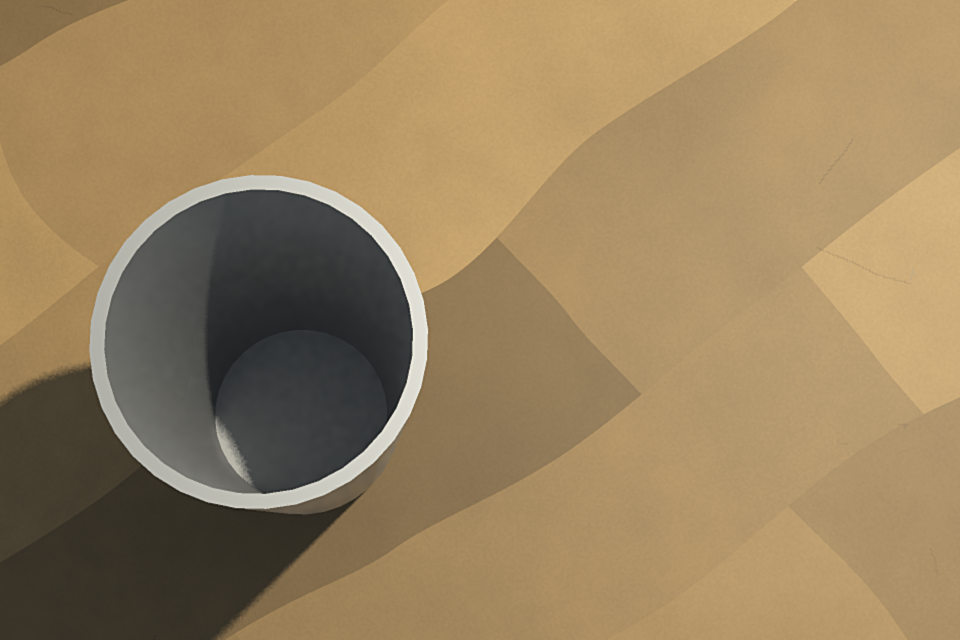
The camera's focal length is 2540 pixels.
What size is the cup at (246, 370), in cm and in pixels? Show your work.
Actual span ≈ 6.8 cm
Endpoints: (196, 497), (320, 186)
Span in pixels = √((320 − 196)² + (497 − 186)²) = 335 px
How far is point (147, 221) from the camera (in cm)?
51.8
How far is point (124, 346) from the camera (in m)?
0.530
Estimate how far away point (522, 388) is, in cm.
62.4
